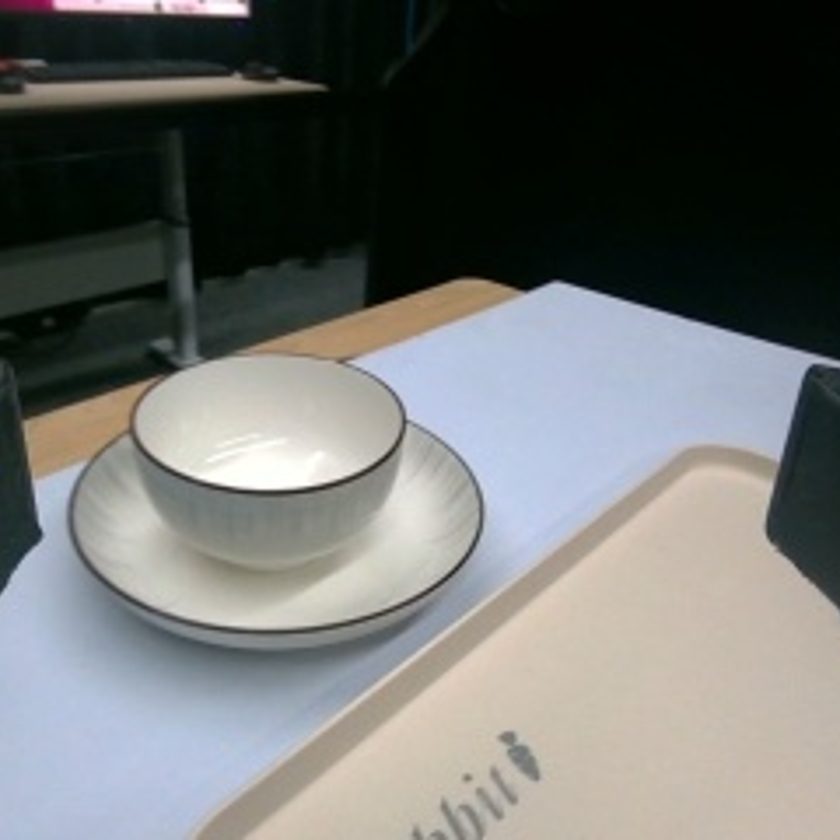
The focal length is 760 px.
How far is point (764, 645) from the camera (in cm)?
30.8
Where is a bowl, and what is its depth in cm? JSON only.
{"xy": [267, 432], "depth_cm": 37.3}
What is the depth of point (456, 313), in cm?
69.2
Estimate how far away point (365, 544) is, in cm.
35.4
